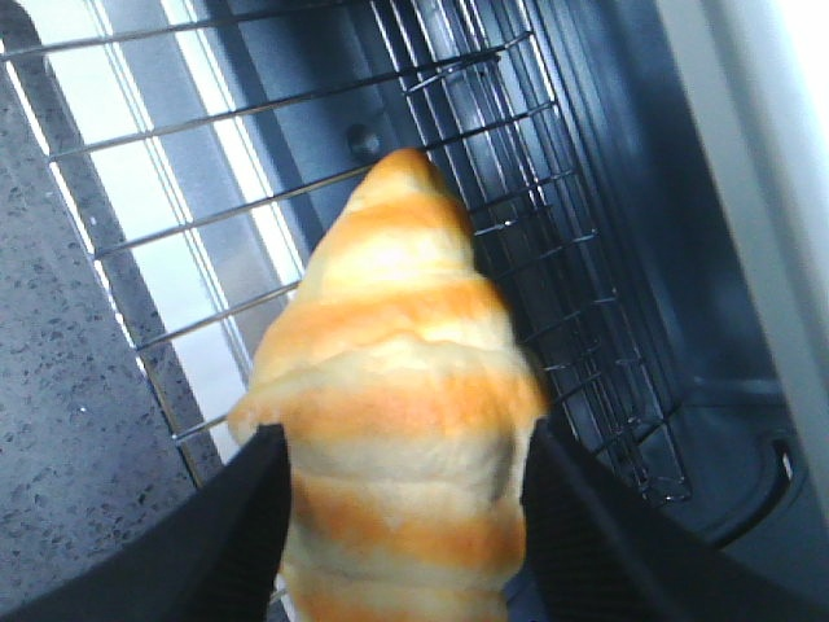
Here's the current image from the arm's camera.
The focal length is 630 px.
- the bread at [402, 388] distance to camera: 5in
